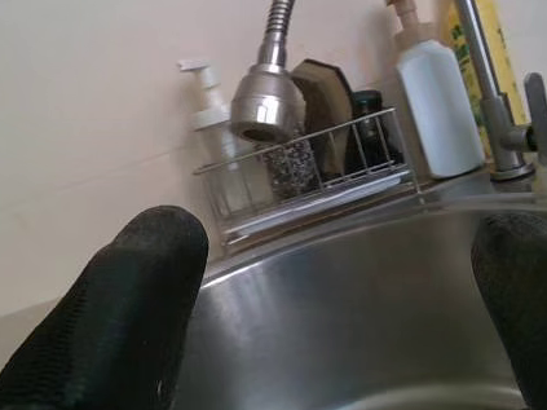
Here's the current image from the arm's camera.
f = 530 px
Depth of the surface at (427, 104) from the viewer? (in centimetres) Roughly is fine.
Maybe 50 centimetres.

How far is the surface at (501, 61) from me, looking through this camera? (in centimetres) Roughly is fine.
Close to 50 centimetres.

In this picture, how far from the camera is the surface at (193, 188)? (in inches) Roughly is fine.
Around 23 inches.

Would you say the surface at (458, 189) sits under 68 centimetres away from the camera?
yes

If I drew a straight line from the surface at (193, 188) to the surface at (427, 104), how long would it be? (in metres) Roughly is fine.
Estimated: 0.26 metres.

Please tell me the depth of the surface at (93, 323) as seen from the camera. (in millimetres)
Estimated at 65 millimetres.

